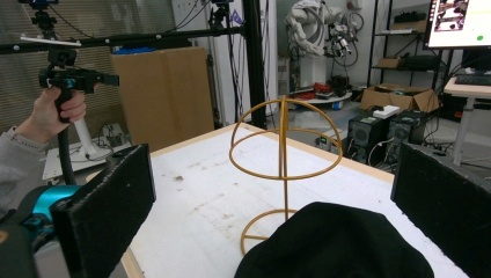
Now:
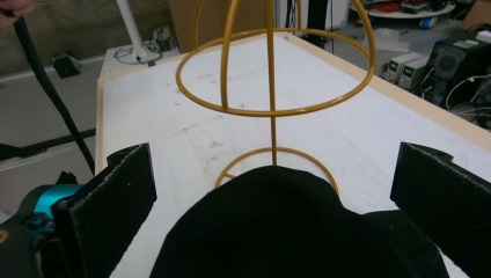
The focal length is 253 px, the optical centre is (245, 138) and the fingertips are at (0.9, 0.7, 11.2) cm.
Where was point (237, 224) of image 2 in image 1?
[308, 235]
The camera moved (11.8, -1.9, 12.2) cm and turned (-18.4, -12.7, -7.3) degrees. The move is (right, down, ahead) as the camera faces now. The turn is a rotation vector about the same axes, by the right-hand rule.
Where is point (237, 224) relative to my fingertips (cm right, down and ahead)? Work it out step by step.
Same point in image 1: (308, 235)
Lens distortion: small
Without the rotation = (308, 235) rotated by (18.4, 12.7, 7.3) degrees = (357, 164)
Parallax in x = 357 - 237 = 120 px
Pixels from centre = 357 - 245 = 112 px
Depth = (focal length · move right - pixels from centre · move ahead) / parallax = (253 · 11.8 - 112 · 12.2) / 120 = (2985.4 - 1366.4) / 120 = 1619 / 120 = 13.5 cm
Right of the camera = (x - centre x) · depth / focal length = (237 - 245) · 13.5 / 253 = -0.4 cm
Down from the camera = (y - centre y) · depth / focal length = (224 - 138) · 13.5 / 253 = 4.6 cm
Offset = (right, down, depth) - fingertips = (-0.4, 4.6, 13.5) - (0.9, 0.7, 11.2) = (-1.3, 3.9, 2.3) cm
Is that point where the fingertips would close? no
